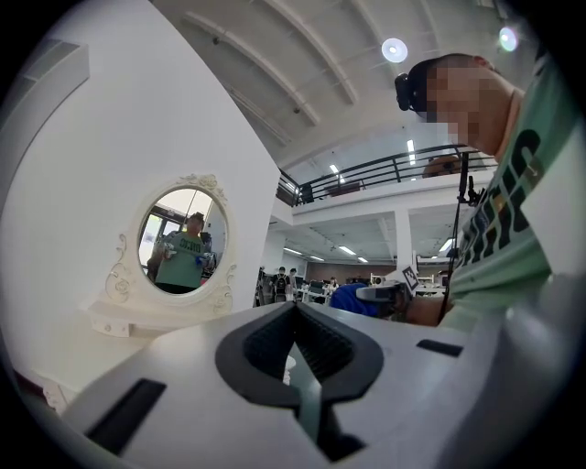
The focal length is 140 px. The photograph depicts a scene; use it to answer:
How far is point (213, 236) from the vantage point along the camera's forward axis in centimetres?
74.8

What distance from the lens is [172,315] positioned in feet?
1.591

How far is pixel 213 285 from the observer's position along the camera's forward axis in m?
0.667

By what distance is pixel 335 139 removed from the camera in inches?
136.31

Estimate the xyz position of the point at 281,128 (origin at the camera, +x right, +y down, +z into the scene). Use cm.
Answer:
(-39.8, -380.3, 424.7)

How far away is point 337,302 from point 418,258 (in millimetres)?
2209

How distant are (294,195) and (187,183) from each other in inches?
130.11

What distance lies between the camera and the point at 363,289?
0.246 m

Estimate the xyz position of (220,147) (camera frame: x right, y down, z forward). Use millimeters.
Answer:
(-467, -561, 749)

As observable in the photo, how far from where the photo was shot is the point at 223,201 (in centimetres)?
74.2

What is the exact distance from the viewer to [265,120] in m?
3.818

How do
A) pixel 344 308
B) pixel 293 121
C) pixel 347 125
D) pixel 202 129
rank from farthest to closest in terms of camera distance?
pixel 293 121 → pixel 347 125 → pixel 202 129 → pixel 344 308

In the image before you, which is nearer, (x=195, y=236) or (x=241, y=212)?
(x=195, y=236)

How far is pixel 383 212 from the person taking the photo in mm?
2107

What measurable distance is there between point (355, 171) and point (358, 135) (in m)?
1.245

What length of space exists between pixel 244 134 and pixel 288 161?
13.403 ft

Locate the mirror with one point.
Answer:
[182, 241]

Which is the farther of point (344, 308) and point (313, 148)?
point (313, 148)
